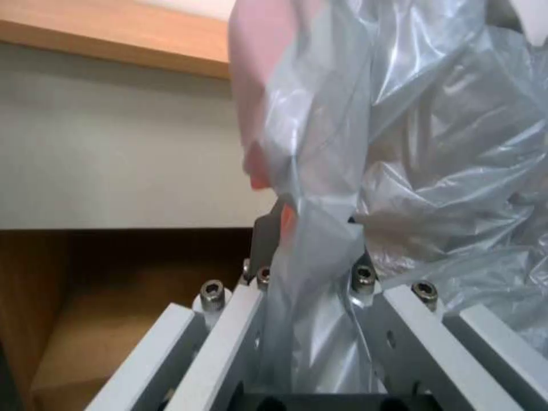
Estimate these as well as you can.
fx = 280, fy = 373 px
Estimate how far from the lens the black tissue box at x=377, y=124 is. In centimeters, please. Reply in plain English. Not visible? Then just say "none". none
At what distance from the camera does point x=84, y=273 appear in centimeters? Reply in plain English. Looks like 53.2 cm.
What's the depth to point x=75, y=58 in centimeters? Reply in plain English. Estimated at 23.8 cm.
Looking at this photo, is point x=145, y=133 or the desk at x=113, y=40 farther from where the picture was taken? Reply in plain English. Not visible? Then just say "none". It would be point x=145, y=133.
